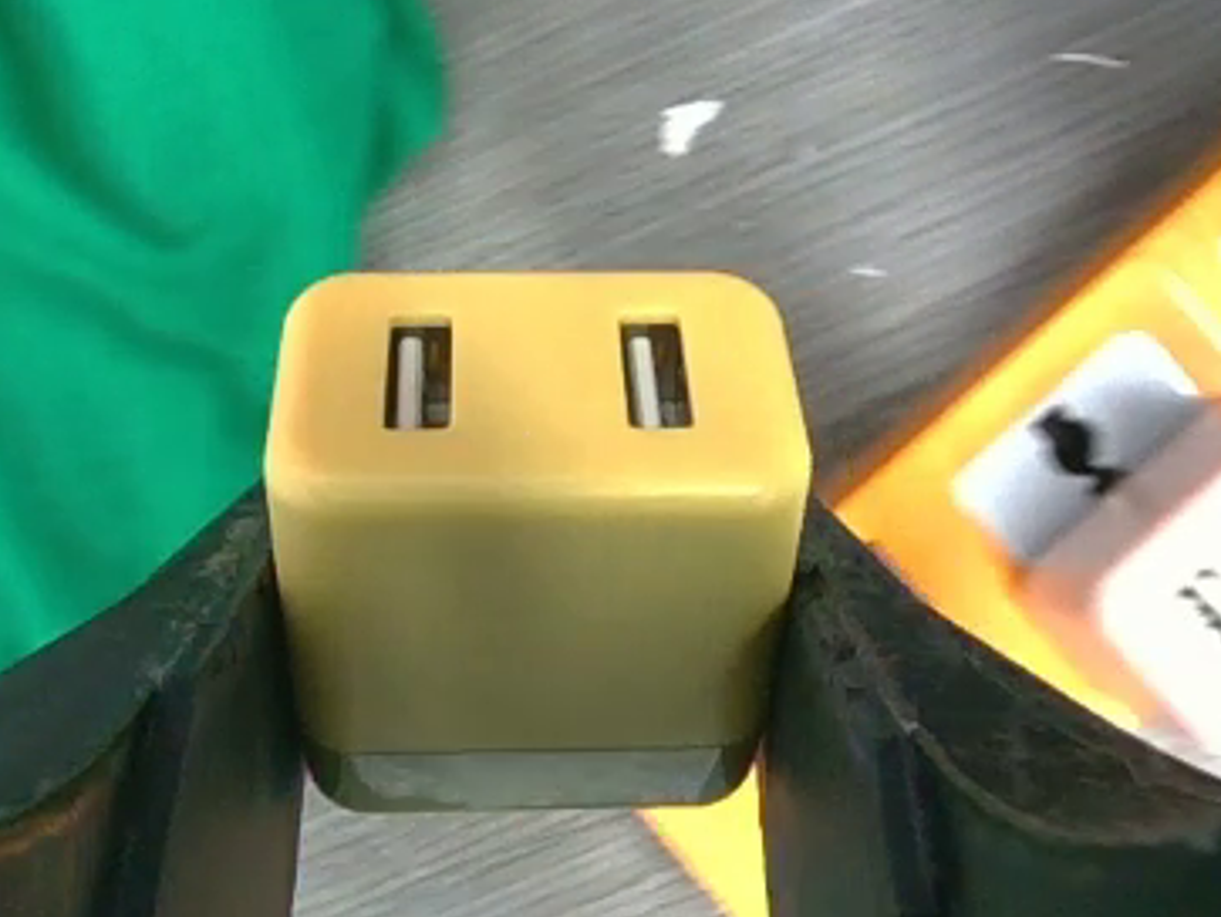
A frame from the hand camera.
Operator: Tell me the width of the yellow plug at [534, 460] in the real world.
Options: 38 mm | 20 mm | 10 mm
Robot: 38 mm
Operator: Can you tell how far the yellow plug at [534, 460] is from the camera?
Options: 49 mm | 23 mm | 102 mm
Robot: 102 mm
